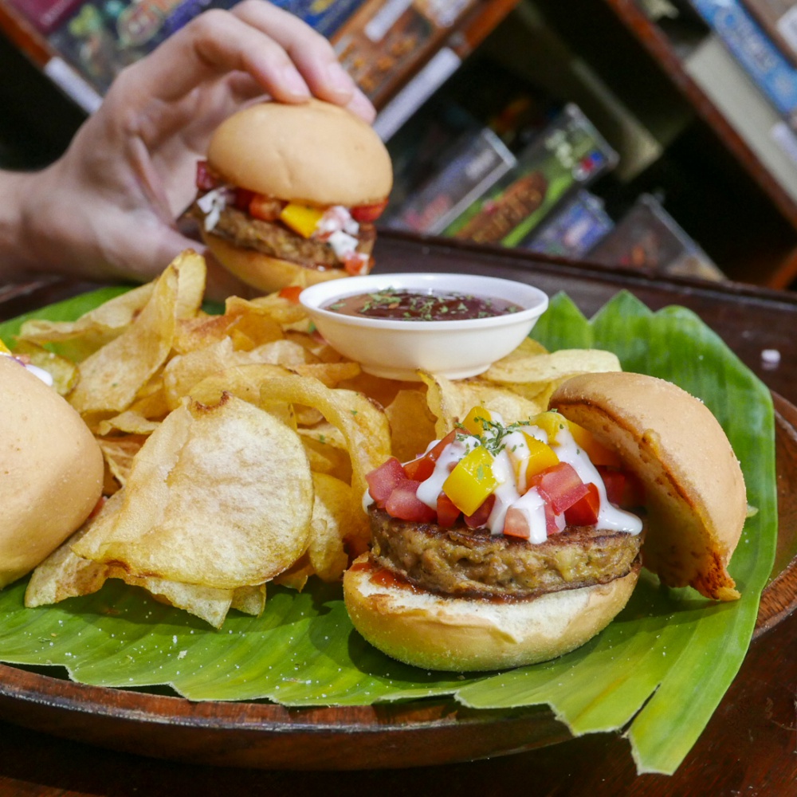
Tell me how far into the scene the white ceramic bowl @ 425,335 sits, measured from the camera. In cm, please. 38.9 cm
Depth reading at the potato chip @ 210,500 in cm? 34.5 cm
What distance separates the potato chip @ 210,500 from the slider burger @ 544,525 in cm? 9.1 cm
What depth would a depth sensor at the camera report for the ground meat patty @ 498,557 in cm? 30.8 cm
